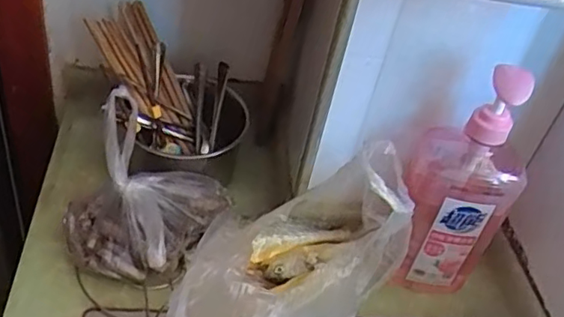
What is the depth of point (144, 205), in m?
0.564
